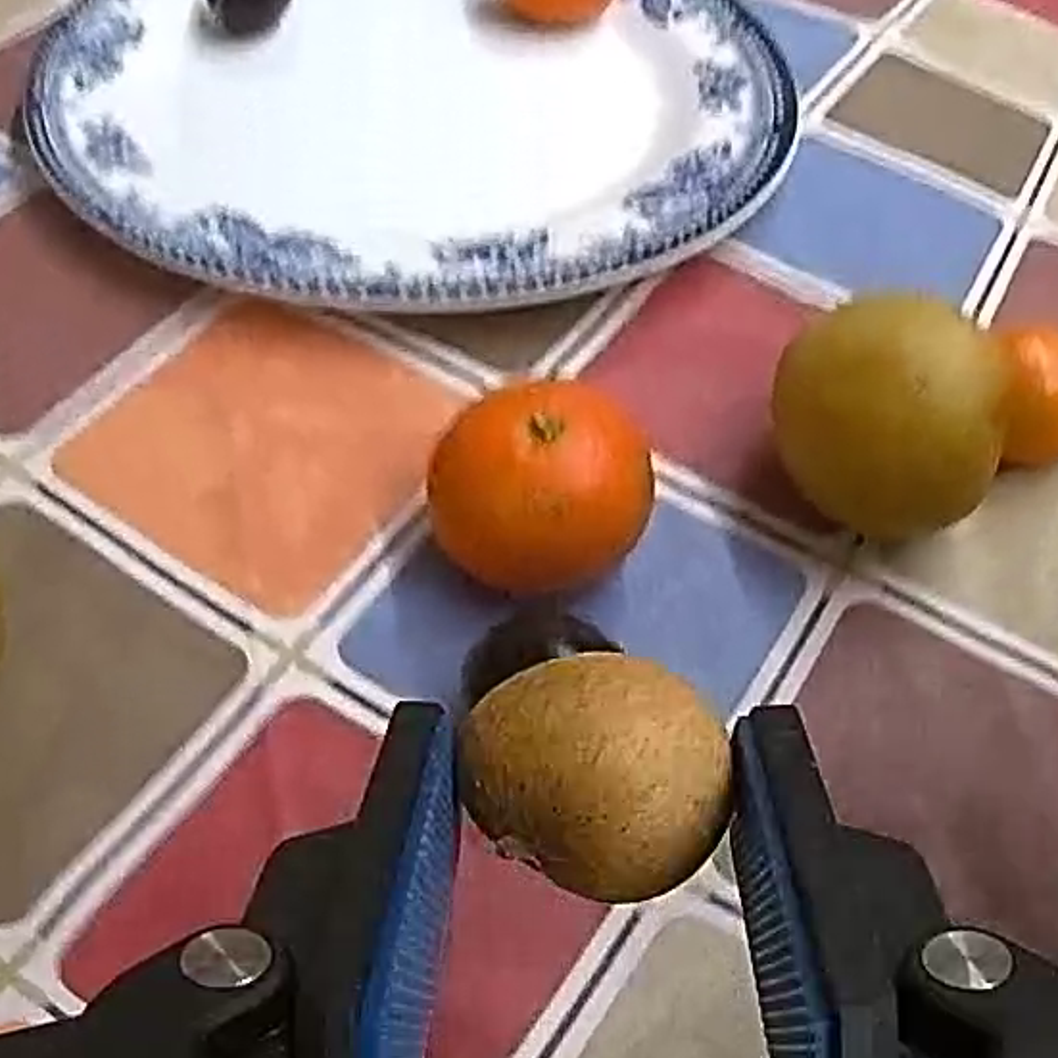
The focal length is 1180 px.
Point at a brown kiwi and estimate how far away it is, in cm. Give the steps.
Pixel: (594, 774)
Edge pixels: (464, 784), (729, 774)
Size in the image = sqrt((729 - 464)^2 + (784 - 774)^2) = 265 px
Actual size: about 2.6 cm
Depth = focal length * actual size / size in the image = 1180 * 2.6 / 265 = 11.6 cm
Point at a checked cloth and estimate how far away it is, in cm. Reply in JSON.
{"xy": [148, 463], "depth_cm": 22.6}
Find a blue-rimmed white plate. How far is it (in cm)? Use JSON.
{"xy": [417, 214], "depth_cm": 28.5}
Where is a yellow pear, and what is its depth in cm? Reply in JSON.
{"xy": [888, 409], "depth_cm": 21.1}
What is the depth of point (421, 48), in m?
0.338
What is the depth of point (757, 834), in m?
0.102
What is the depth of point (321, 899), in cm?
8.8
